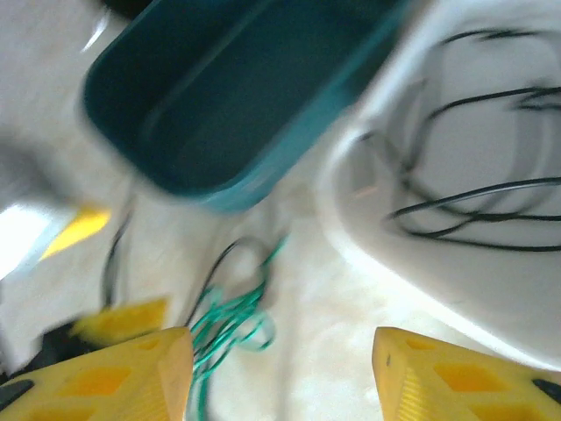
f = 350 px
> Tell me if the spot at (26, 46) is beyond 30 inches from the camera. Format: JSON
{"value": false}
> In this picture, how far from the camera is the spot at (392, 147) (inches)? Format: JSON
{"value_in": 9.8}
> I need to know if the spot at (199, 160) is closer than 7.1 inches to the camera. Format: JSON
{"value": false}
